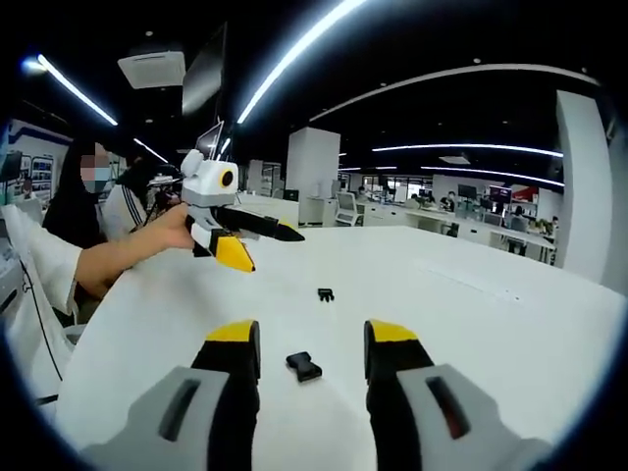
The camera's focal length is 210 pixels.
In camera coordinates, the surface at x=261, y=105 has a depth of 3.722 metres.
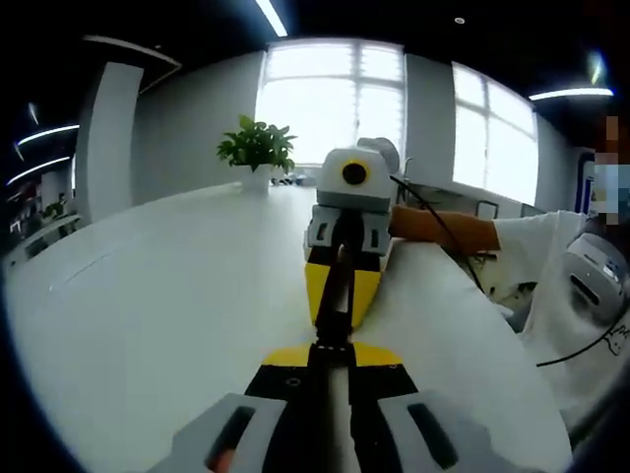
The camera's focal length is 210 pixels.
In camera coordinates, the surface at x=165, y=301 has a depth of 0.146 metres.
